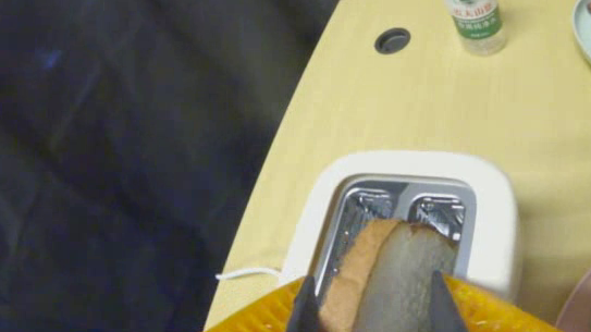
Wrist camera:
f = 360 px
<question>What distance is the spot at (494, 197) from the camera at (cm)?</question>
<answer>Around 14.5 cm</answer>
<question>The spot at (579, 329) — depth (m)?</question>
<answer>Around 0.183 m</answer>
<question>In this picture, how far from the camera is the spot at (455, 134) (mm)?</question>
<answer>Around 357 mm</answer>
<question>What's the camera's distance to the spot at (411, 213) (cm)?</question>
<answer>Around 17.0 cm</answer>
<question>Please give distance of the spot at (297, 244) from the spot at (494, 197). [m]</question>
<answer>Around 0.111 m</answer>
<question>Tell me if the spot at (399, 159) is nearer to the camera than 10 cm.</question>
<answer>No</answer>
